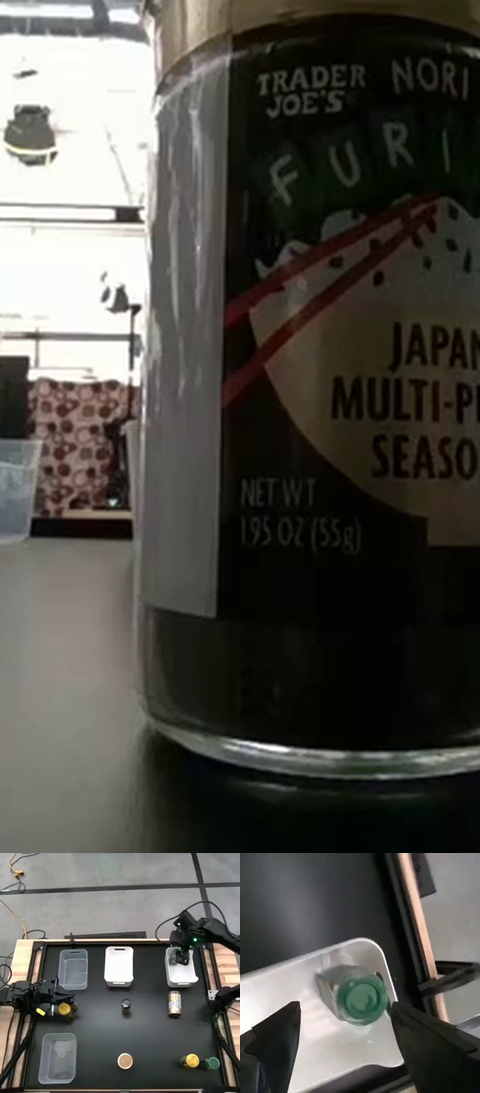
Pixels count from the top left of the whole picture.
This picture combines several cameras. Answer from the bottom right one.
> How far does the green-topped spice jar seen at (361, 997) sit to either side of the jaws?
Just about 1.6 cm to the right.
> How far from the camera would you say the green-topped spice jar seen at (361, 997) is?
17.7 cm, roughly.
